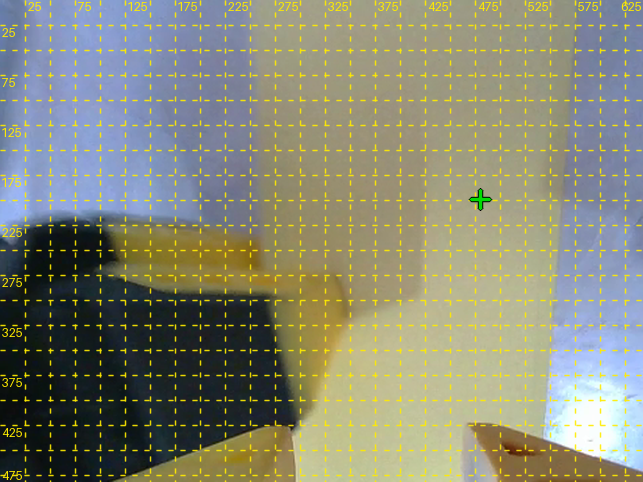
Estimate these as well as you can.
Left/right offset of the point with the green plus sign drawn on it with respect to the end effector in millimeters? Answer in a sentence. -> For the fingers to line up with the point with the green plus sign drawn on it, the hand should shift 28 mm right.
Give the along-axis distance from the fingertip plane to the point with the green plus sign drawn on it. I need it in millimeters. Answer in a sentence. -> Along the tool axis, the point with the green plus sign drawn on it sits beyond the tool tip by 65 mm.
